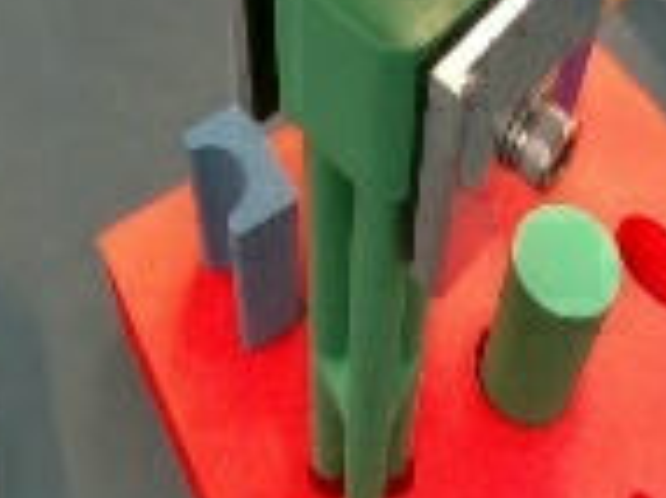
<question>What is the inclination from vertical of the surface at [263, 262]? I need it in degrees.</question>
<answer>0</answer>
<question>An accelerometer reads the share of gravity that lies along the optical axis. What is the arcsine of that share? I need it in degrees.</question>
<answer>51</answer>
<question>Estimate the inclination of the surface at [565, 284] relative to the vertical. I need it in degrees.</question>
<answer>90</answer>
